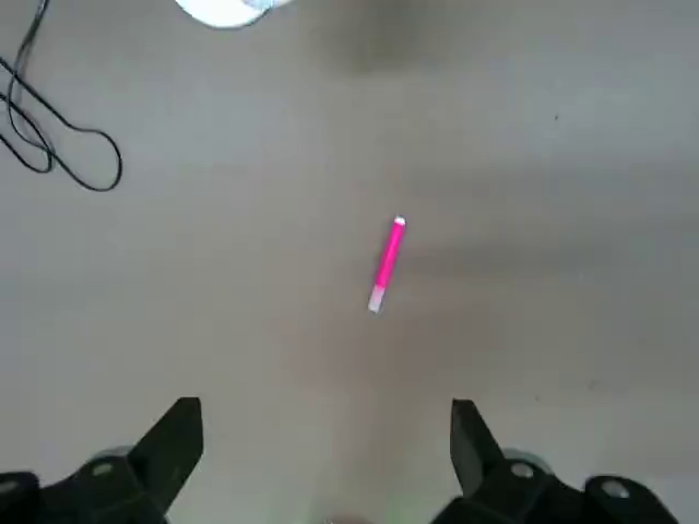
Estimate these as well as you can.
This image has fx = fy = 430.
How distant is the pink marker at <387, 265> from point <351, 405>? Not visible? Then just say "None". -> 225mm
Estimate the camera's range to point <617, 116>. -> 537mm
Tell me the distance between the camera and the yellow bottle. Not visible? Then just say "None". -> None
